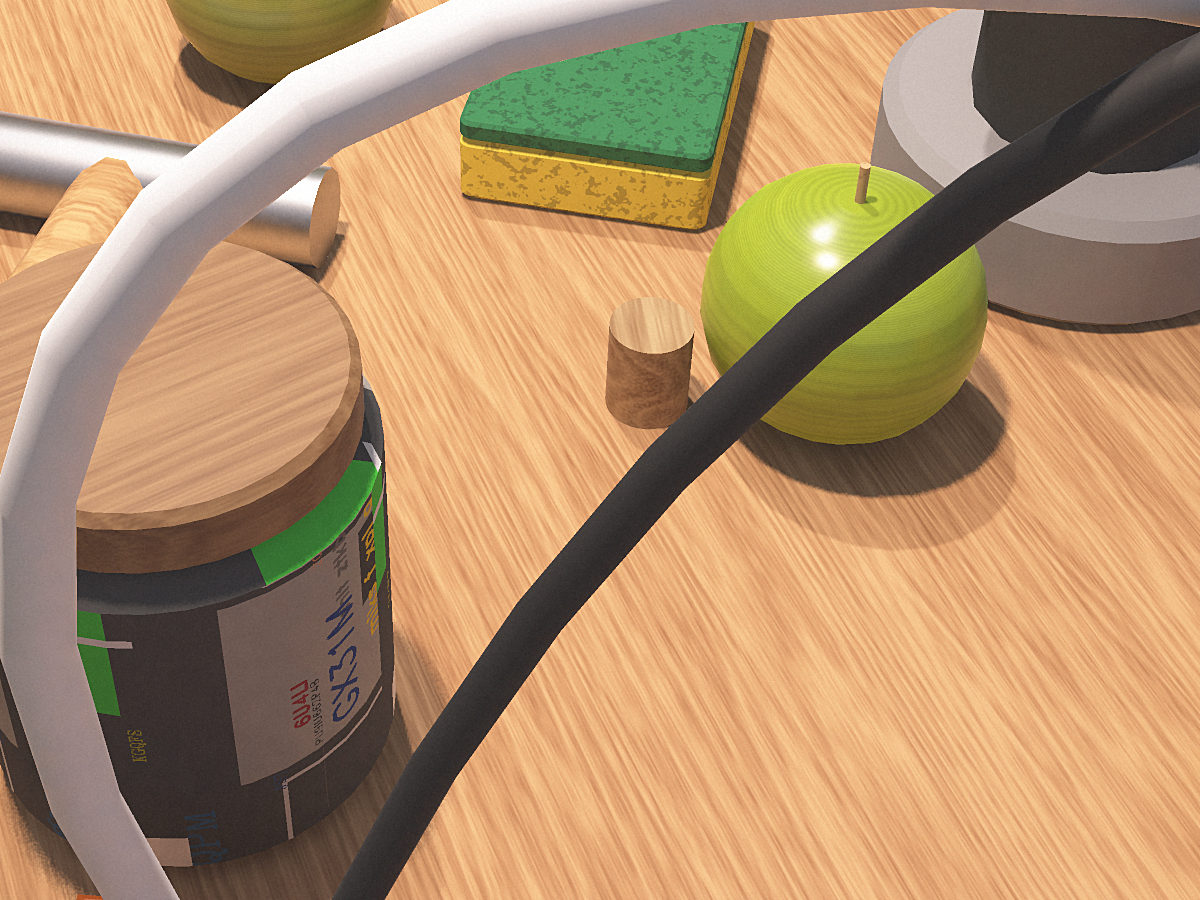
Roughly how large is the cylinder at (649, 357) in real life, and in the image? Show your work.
Real size ≈ 3.3 cm
Opposite edges: (645, 428), (653, 297)
Size in pixels = sqrt((653 - 645)^2 + (428 - 297)^2) = 131 px
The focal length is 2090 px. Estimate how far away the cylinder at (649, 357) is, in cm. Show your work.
Distance = focal length * real size / size in pixels = 2090 * 3.3 / 131 = 52.6 cm
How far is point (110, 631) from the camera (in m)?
0.366
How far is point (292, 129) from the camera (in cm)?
21.8
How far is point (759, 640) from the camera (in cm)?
47.3
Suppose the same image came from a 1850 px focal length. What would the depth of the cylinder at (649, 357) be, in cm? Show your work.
Distance = focal length * real size / size in pixels = 1850 * 3.3 / 131 = 46.6 cm
